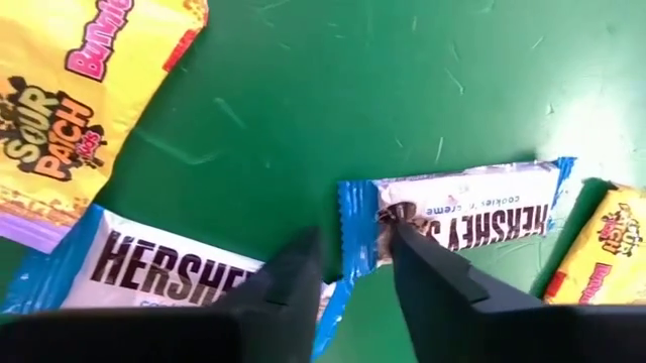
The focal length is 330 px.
1. Across and up/down, how far is the yellow Sour Patch packet @ <71, 112> from where the TCP is pointing?
left: 6.4 cm, then up: 4.5 cm
2. Range to the yellow Sour Patch packet @ <71, 112>?
about 6.8 cm
